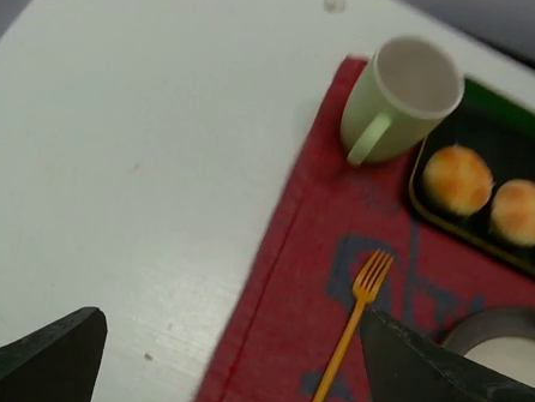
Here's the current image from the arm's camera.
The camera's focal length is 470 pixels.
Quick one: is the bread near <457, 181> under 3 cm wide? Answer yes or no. no
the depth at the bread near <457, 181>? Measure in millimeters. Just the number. 439
